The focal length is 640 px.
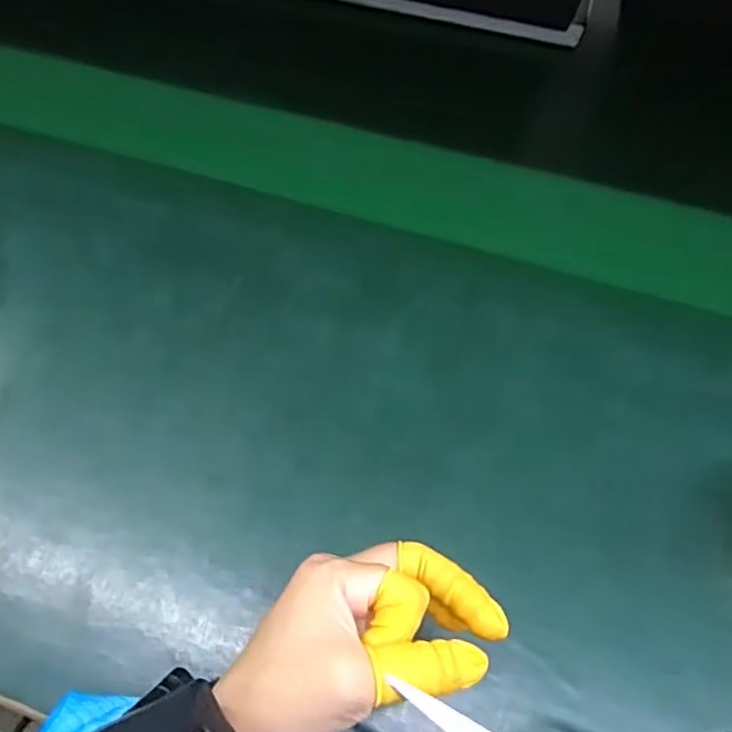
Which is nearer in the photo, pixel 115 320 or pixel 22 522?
pixel 22 522

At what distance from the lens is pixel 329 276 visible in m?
0.465

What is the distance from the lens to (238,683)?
0.791ft

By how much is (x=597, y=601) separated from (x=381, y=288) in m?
0.239

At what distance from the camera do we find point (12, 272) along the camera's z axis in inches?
17.16

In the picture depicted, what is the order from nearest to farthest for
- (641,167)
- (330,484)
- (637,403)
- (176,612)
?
(176,612) → (330,484) → (637,403) → (641,167)

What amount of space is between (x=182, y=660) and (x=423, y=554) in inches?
5.82

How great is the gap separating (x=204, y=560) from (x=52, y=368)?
16.7cm

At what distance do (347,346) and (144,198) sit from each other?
19.4cm

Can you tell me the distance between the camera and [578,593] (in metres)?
0.378

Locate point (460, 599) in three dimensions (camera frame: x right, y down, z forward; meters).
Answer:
(0.040, 0.105, 0.289)

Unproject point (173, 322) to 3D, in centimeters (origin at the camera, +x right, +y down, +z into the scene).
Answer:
(-13.5, -3.0, 43.1)

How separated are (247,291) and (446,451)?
17.5 cm

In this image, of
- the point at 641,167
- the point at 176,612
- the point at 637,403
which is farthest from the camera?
the point at 641,167

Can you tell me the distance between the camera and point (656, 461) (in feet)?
1.388

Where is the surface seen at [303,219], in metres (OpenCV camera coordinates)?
(-0.049, -0.107, 0.481)

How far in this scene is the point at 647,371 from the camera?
0.453 m

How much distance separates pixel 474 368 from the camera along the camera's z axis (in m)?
0.437

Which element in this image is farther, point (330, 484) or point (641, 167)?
point (641, 167)

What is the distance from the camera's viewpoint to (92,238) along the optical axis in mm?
459

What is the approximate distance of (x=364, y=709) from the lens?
23.5 centimetres

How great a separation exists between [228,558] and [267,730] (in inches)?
5.26

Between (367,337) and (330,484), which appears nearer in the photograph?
(330,484)
